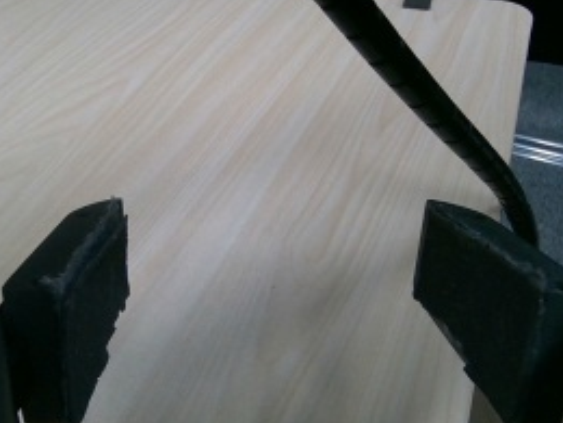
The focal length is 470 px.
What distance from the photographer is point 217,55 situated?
0.330 metres

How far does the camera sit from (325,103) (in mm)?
290

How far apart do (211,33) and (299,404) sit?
28.1cm

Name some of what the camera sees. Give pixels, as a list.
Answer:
- black cable (403, 61)

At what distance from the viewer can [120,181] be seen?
0.241 meters

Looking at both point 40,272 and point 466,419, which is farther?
point 466,419

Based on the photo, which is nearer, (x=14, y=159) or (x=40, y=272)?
(x=40, y=272)

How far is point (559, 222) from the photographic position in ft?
3.629

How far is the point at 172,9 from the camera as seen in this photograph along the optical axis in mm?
379

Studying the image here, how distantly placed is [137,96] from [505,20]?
0.902ft

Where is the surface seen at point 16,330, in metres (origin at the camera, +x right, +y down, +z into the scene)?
(-0.039, 0.018, 0.066)

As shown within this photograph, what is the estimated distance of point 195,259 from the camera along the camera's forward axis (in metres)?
0.208

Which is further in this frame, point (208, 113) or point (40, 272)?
point (208, 113)

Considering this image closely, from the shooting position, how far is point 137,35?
35.1 centimetres

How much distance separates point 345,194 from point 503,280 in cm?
15.7

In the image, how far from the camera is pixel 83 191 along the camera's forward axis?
0.772ft

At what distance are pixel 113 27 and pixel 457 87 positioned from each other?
259 mm

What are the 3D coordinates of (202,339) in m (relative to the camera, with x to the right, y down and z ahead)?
(-0.031, 0.050, 0.182)
